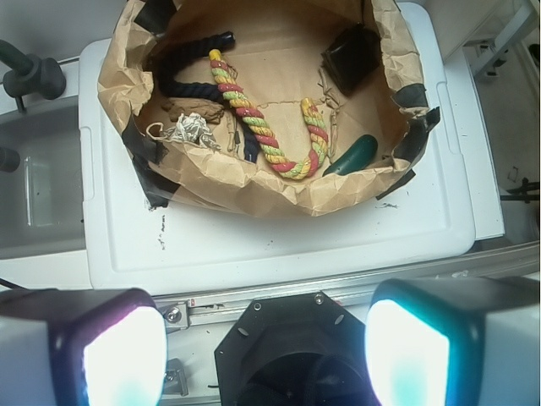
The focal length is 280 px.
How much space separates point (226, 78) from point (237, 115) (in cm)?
4.0

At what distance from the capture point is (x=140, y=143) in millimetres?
212

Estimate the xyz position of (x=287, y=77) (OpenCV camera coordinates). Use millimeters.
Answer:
(35, -146, 311)

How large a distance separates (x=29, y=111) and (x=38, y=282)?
0.228m

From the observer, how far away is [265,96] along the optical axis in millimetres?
309

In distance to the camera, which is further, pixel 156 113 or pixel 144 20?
pixel 156 113

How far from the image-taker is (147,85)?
220 mm

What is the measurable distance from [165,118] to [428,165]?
12.08 inches

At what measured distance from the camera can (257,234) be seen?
0.315 meters

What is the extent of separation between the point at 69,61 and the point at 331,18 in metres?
0.332

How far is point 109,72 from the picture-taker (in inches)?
8.42

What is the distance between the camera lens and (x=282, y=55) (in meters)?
0.311

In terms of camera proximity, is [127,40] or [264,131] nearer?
[127,40]

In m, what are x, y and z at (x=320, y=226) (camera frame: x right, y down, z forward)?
(0.072, 0.022, 0.315)

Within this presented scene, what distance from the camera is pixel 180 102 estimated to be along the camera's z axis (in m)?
0.301

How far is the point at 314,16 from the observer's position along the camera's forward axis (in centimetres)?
29.4

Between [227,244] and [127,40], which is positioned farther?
[227,244]

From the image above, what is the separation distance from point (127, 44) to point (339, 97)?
0.217 metres

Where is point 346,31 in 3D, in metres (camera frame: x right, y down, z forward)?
(0.096, -0.189, 0.289)

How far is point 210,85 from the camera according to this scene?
0.298 metres

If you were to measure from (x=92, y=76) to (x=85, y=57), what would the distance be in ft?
0.098
